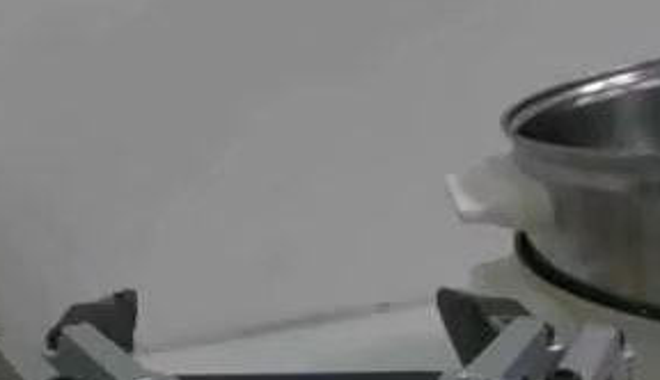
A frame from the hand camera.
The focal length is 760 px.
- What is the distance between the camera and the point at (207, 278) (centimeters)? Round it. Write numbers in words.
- seventy-six centimetres
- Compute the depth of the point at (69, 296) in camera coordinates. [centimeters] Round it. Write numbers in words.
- seventy-seven centimetres
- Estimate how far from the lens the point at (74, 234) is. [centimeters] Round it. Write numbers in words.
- seventy-five centimetres
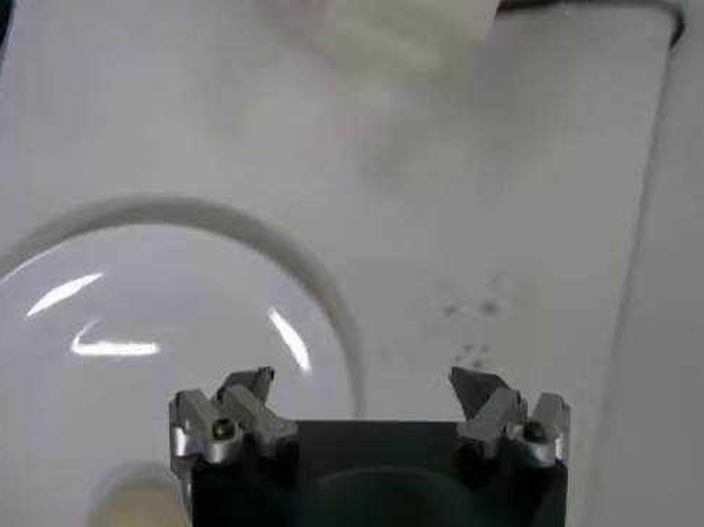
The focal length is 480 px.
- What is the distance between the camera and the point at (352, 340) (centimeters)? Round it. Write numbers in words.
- forty-two centimetres
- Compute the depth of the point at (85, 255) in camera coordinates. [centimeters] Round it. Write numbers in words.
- thirty-six centimetres
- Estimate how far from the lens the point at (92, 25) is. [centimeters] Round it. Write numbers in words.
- thirty-seven centimetres
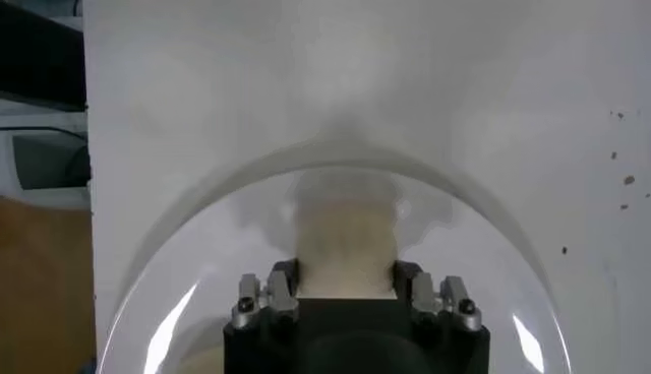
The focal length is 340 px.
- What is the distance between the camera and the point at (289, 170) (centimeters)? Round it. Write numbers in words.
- twenty-five centimetres
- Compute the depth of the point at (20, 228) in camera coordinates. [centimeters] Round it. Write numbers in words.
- one hundred four centimetres
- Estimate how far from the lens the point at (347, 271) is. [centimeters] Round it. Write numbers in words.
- twenty-two centimetres
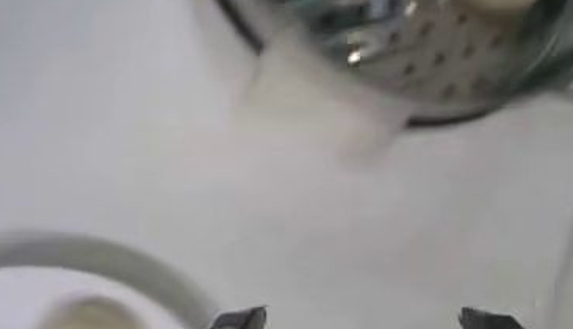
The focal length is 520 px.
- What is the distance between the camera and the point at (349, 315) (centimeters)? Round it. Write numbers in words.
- forty-two centimetres
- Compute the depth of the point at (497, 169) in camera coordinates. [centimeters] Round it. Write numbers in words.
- forty-five centimetres
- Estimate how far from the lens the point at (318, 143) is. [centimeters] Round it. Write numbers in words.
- forty-three centimetres
